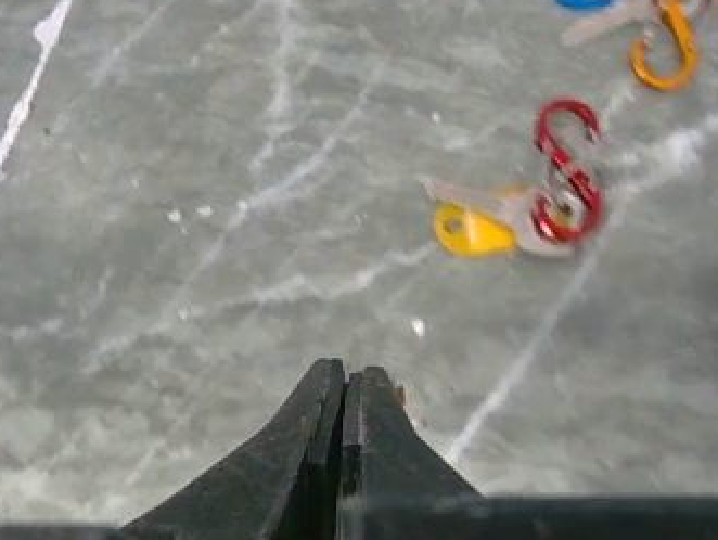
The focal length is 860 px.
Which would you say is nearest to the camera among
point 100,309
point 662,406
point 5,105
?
point 662,406

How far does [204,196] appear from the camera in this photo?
0.986 feet

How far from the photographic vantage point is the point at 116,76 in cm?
31.5

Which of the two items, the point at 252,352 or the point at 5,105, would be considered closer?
the point at 252,352

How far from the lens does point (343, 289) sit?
0.944 feet

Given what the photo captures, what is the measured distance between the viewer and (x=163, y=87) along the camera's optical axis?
1.026 ft

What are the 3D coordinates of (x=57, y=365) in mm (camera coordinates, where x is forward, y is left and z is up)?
(289, 101, -32)

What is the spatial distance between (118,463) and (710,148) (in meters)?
0.23

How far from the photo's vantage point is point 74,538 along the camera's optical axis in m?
0.03

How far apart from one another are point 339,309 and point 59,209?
0.349ft

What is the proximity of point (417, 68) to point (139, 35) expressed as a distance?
0.341ft

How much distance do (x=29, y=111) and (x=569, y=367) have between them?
0.698ft

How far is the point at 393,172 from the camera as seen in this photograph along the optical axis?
0.30 meters

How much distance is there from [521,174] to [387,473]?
0.705ft

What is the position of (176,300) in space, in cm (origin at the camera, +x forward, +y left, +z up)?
(29.2, 6.2, -1.0)

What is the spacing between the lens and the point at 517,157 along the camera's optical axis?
0.29m

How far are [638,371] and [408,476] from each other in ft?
0.66

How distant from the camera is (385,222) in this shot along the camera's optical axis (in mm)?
293

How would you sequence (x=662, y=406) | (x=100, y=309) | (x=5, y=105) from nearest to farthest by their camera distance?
(x=662, y=406)
(x=100, y=309)
(x=5, y=105)

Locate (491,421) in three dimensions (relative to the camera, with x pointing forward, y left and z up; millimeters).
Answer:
(273, -43, -49)

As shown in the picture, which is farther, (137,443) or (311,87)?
(311,87)

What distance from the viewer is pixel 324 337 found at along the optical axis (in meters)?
0.28

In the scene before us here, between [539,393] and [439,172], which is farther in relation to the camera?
[439,172]
